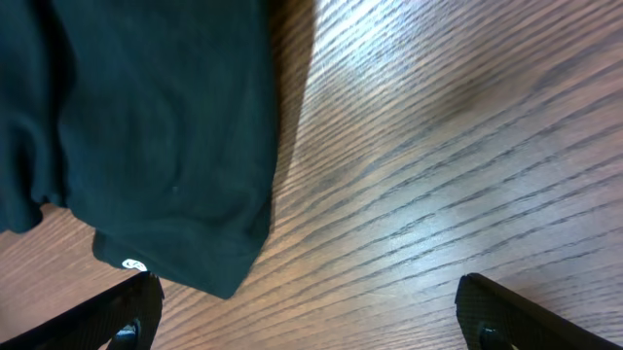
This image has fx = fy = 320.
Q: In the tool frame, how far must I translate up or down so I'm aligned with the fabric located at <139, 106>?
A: 3.3 cm up
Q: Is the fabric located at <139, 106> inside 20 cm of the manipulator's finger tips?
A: yes
